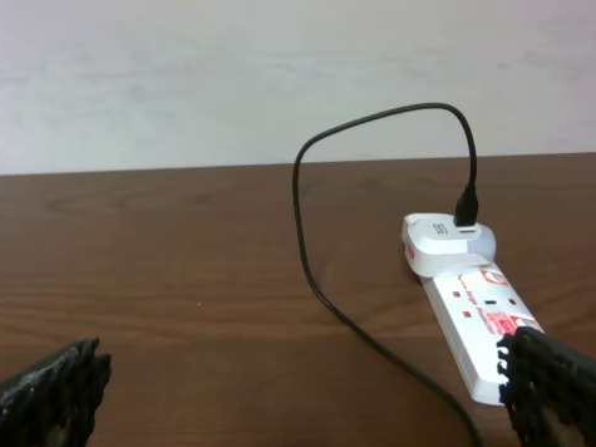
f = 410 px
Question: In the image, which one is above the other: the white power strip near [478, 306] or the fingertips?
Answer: the white power strip near [478, 306]

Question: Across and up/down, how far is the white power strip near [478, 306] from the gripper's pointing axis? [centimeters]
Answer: 13.5 cm right, 10.7 cm down

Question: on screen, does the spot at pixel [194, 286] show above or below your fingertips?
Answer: above

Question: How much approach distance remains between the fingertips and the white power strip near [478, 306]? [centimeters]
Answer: around 17.4 cm

